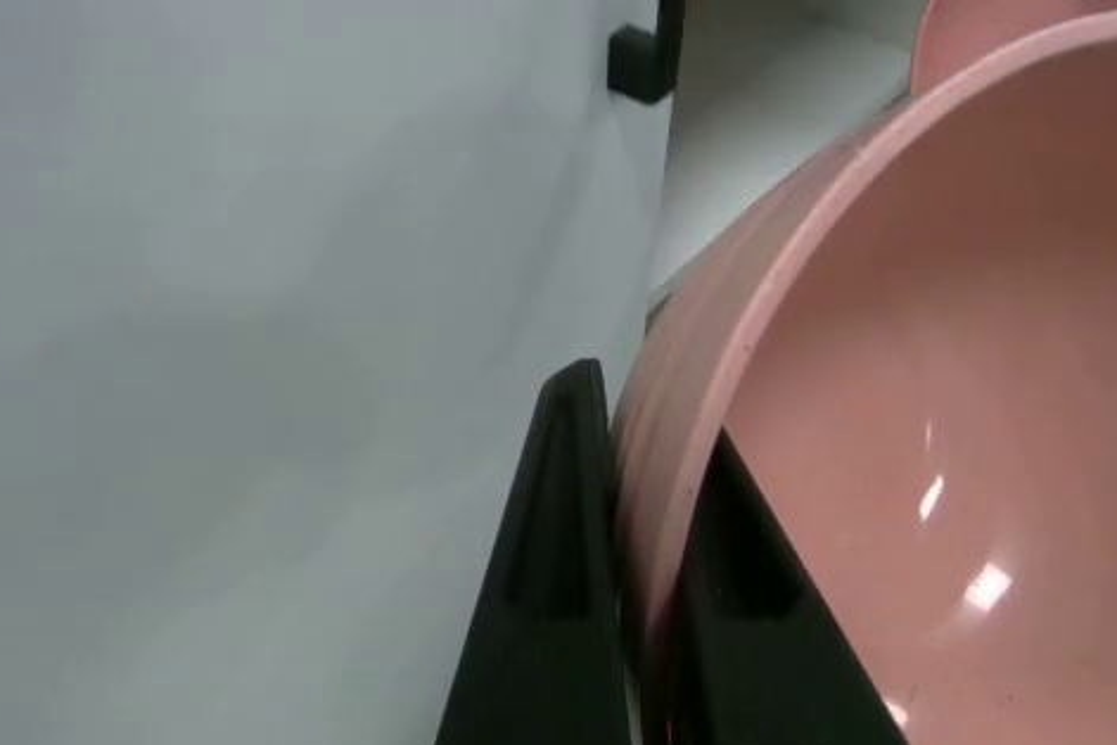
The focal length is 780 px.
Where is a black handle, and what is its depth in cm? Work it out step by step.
Pixel: (646, 51)
Opposite edges: (611, 45), (679, 54)
Size in pixels = √((679 − 611)² + (54 − 45)²) = 69 px
Physical size ≈ 2.3 cm
Depth = focal length × physical size ÷ size in pixels = 780 × 2.3 ÷ 69 = 26.0 cm
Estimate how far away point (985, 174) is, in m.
0.127
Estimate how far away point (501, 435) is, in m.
0.360
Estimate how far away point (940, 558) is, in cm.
16.5
